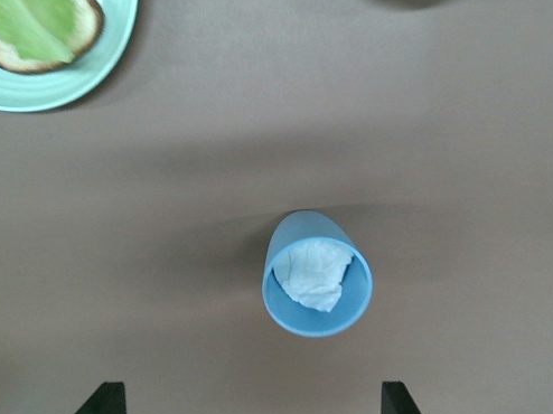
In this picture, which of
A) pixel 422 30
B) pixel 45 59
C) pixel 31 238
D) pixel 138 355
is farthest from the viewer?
pixel 138 355

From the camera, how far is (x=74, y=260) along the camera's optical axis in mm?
405

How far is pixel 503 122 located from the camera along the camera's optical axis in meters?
0.38

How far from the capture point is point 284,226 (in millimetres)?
360

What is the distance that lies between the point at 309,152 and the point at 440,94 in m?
0.12

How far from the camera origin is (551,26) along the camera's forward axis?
0.36 meters

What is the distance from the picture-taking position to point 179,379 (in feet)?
1.47

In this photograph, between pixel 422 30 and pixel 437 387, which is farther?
pixel 437 387

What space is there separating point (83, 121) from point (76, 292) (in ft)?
0.54

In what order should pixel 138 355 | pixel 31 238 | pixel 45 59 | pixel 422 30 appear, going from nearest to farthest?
pixel 45 59
pixel 422 30
pixel 31 238
pixel 138 355

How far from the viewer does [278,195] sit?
394 millimetres

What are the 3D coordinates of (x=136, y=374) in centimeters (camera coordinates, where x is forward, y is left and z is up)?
(44.5, 14.7, -17.5)

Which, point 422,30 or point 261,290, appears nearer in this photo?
point 422,30

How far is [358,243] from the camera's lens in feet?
1.35

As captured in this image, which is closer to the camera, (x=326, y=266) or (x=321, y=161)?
(x=326, y=266)

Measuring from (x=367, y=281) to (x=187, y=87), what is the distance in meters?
0.21

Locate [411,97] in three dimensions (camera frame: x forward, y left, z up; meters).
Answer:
(0.373, -0.115, 0.093)

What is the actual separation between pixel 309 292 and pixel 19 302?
0.930 feet

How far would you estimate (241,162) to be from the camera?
38.4 centimetres

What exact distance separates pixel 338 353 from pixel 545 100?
1.010 ft

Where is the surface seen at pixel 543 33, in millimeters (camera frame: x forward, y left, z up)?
(361, -222, 144)

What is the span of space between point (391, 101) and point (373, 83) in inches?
0.87

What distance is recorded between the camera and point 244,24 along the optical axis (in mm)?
351
